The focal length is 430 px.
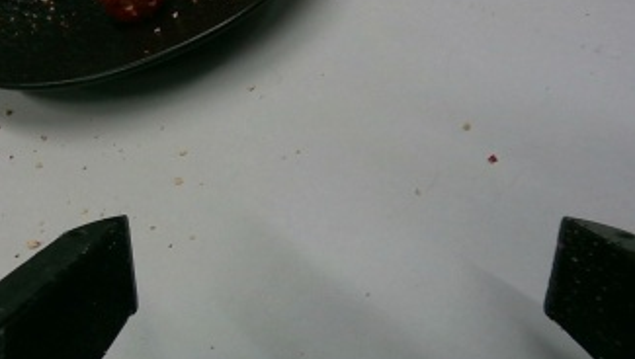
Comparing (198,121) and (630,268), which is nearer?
(630,268)

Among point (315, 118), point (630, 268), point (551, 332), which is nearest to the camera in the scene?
point (630, 268)

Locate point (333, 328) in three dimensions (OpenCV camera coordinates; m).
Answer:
(0.004, 0.041, 0.114)

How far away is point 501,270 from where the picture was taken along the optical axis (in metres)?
0.116

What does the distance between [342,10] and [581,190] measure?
0.125 metres

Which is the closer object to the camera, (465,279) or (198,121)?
(465,279)

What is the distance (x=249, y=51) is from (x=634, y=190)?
0.150 meters

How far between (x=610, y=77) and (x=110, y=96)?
197 millimetres

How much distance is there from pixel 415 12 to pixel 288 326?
14.3 cm

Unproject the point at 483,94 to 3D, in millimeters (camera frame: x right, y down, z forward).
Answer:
(59, -30, 154)

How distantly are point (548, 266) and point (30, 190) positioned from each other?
0.183 metres

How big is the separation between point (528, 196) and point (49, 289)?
123 millimetres

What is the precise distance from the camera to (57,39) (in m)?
0.201

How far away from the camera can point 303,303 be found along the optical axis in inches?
4.69

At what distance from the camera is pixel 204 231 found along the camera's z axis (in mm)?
139

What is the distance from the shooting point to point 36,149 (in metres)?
0.175

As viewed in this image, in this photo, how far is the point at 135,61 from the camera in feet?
0.520

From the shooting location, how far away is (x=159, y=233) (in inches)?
5.53

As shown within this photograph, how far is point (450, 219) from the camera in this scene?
128mm

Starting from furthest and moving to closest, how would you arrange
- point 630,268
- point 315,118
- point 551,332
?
point 315,118 → point 551,332 → point 630,268

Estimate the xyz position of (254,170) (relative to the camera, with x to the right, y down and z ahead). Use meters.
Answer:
(-0.022, -0.003, 0.150)

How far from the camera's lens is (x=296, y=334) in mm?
114
